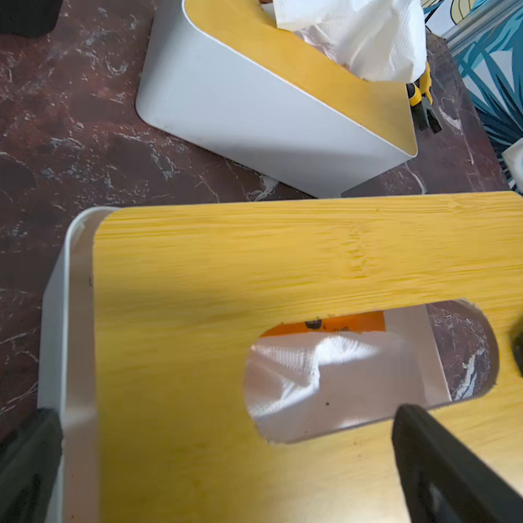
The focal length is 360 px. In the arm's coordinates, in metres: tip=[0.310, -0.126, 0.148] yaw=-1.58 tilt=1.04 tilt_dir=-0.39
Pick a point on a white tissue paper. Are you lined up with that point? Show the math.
White tissue paper: at (358, 17)
Spot straight below the gripper: (185, 419)
Offset right in the picture: about 0.102 m
Offset up in the picture: about 0.219 m
Picture right, in the arm's axes = (cos(yaw), sin(yaw)) = (cos(-1.58), sin(-1.58)) = (-0.009, -1.000)
Picture up, in the arm's axes = (-sin(yaw), cos(yaw)) = (1.000, -0.009)
Move = offset right * picture right + offset up * picture up = 0.102 * (-0.009, -1.000) + 0.219 * (1.000, -0.009) = (0.218, -0.104) m
New position = tip + move = (0.310, -0.126) + (0.218, -0.104) = (0.528, -0.230) m
Length of the move = sqrt(0.218^2 + (-0.104)^2) = 0.242 m
Lined up (within 0.02 m)? 0.242 >= 0.02, so no
